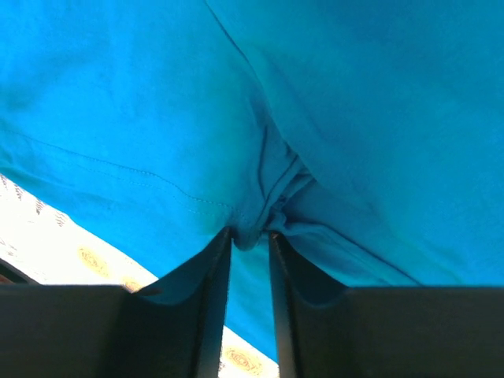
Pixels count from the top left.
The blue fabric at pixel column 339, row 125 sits 6.6 cm from the gripper's fingertips.
